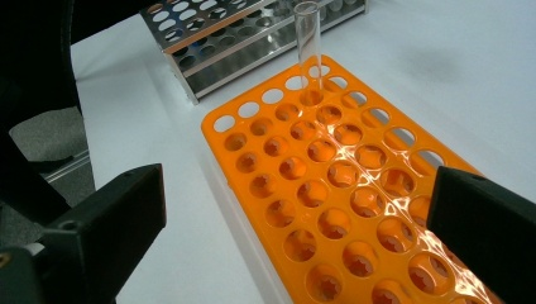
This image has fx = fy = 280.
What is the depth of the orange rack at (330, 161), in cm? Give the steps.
Actual span ~ 12.4 cm
Edges: (267, 253), (450, 151)
Apparent span = sqrt((450 - 267)**2 + (253 - 151)**2) = 210 px
Depth = focal length * actual span / apparent span = 280 * 12.4 / 210 = 16.5 cm
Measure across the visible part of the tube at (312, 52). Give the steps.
Actual span ~ 1.4 cm
Edges: (298, 53), (320, 52)
Apparent span = sqrt((320 - 298)**2 + (53 - 52)**2) = 22 px
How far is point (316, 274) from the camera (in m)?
0.143
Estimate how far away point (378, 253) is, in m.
0.140
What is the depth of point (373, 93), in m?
0.201
